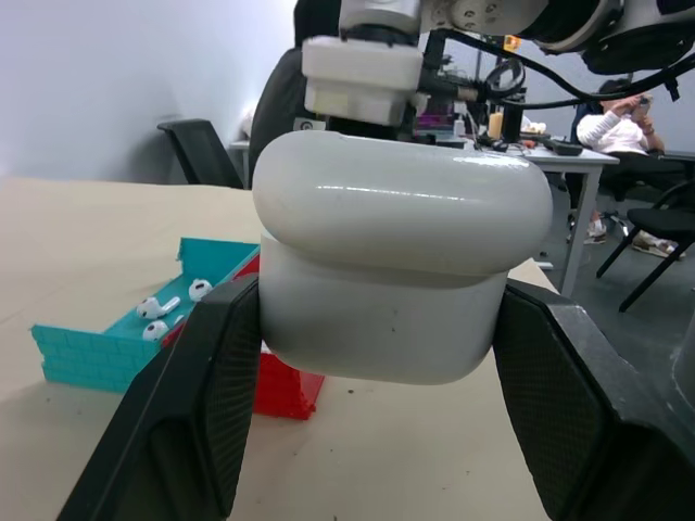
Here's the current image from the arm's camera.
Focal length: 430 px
Between pixel 365,269 and pixel 684,43, the one that lies farther from the camera is pixel 684,43.
Of pixel 305,191 and pixel 117,371, the one in front from the camera's view is pixel 305,191.
The distance between the lens and pixel 523,194 is 0.074 meters.
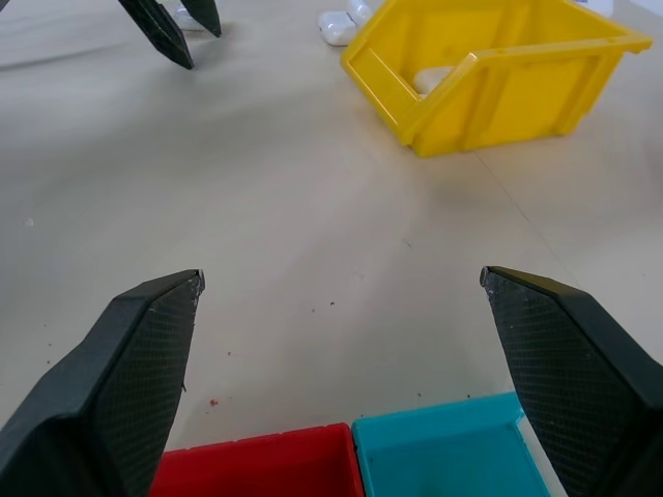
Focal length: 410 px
Between pixel 374,319 and pixel 364,33, the one that lies farther from the camera is pixel 364,33.
The distance between the lens and pixel 559,380 is 0.072 meters.
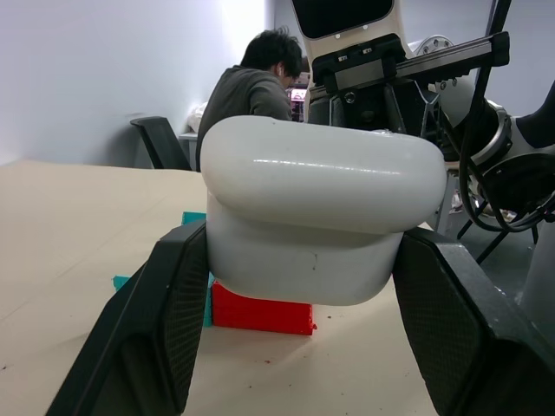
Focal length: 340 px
Between pixel 286,388 and pixel 315,43, the one that lies farther from the camera is pixel 286,388.
The distance between the lens and pixel 179,295 is 0.068 meters.
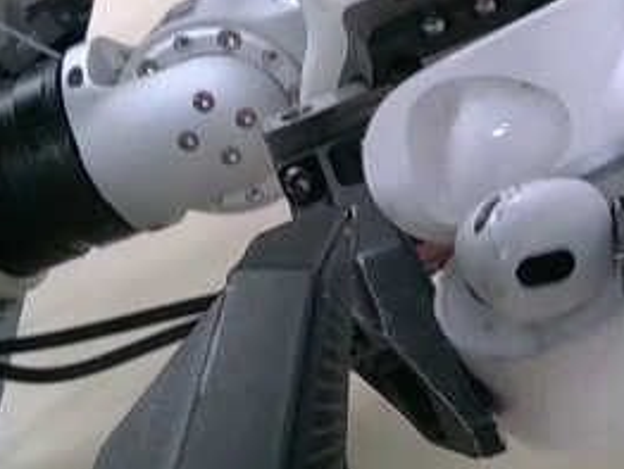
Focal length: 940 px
Between pixel 117,463 and pixel 96,217, the one that lies farther from the camera is pixel 96,217.
The distance between the lens and pixel 475,148 is 0.107 meters.
